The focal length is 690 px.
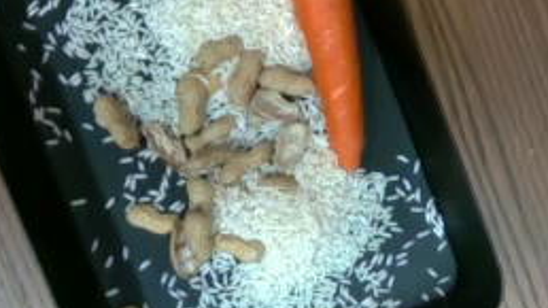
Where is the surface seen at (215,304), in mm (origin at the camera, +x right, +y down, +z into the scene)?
(-28, 74, 332)

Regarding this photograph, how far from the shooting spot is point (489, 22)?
33.4cm

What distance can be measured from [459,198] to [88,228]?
0.177 meters

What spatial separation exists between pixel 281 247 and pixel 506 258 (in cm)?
11.1

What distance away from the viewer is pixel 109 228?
1.094ft

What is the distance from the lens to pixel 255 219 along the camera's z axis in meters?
0.328

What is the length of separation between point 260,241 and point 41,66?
0.133 meters

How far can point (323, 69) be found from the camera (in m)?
0.314

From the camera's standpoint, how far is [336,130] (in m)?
0.319

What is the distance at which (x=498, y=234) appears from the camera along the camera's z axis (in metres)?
0.334

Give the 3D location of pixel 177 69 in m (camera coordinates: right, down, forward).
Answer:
(-0.045, -0.039, 0.331)

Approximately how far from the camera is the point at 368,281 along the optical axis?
331mm

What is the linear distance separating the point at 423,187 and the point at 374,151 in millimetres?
29

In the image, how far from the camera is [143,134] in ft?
1.091

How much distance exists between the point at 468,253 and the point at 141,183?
159mm

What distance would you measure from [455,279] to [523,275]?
0.113ft

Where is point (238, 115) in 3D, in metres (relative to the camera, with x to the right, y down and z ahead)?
(-0.016, -0.017, 0.329)

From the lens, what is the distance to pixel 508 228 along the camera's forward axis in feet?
1.095
